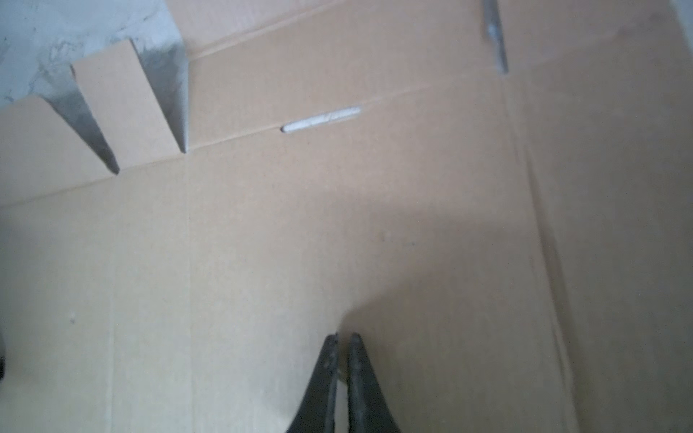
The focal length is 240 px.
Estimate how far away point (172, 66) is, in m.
0.14
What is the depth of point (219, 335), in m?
0.11
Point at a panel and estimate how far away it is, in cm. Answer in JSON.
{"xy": [280, 232], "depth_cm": 11.1}
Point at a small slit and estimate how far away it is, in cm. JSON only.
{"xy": [320, 119], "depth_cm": 11.4}
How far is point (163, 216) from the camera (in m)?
0.13
